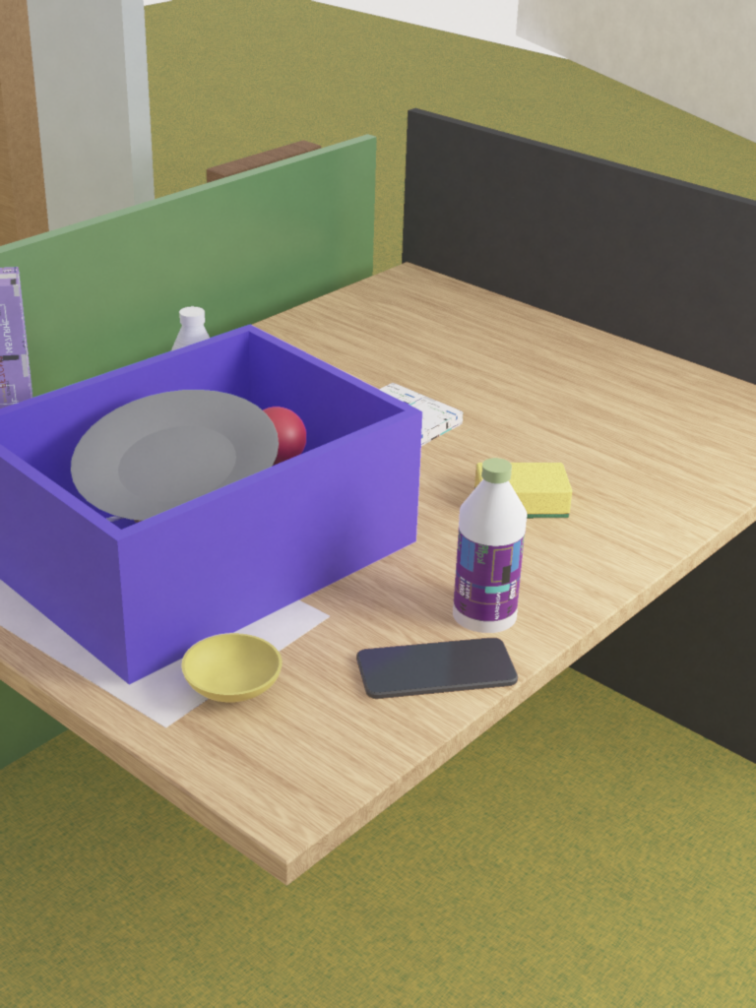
- 3D distance between the plate @ (171, 451) and the bowl @ (231, 666): 27 cm
- 3D distance between the phone @ (435, 667) and pixel (63, 200): 173 cm
- 3D distance between pixel (234, 690) and the bottle @ (489, 552): 29 cm
- 3D distance between pixel (713, 163) and pixel (170, 467): 389 cm
- 3D distance between pixel (568, 230) and pixel (549, 410): 35 cm
